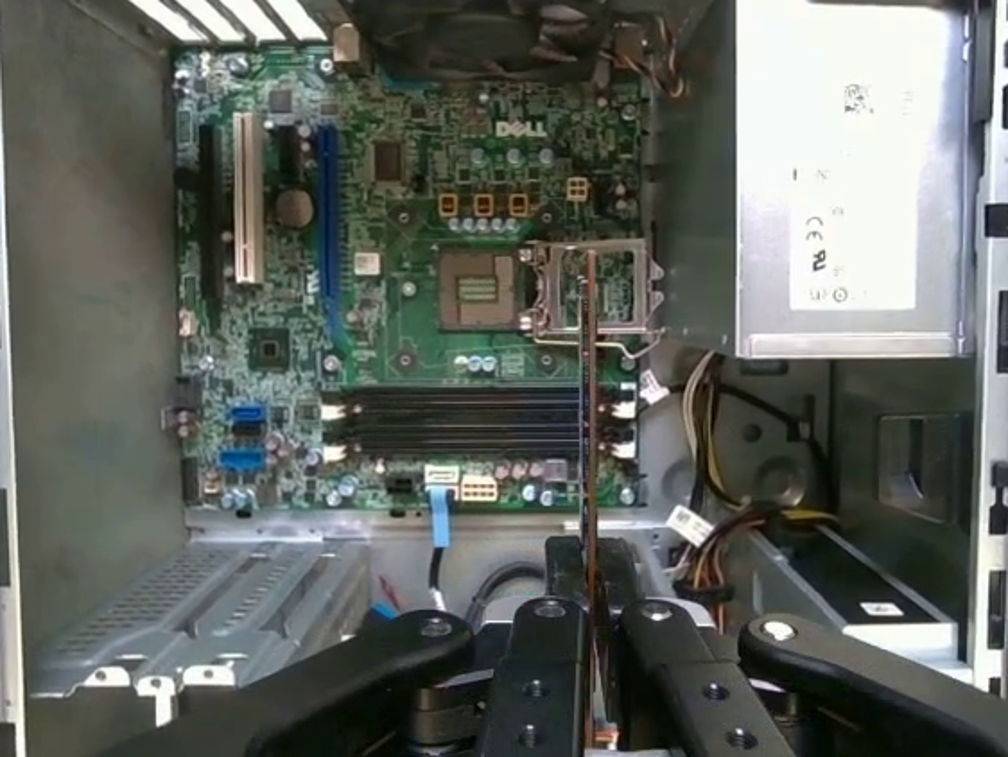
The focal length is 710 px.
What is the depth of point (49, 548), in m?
0.28
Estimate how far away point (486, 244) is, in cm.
37.3
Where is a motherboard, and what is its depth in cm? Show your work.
Location: (386, 235)
Opposite edges: (181, 278), (656, 293)
Size in pixels = √((656 − 181)² + (293 − 278)²) = 475 px
Real size ≈ 24.7 cm
Distance = focal length × real size / size in pixels = 710 × 24.7 / 475 = 36.9 cm
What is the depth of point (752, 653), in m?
0.10
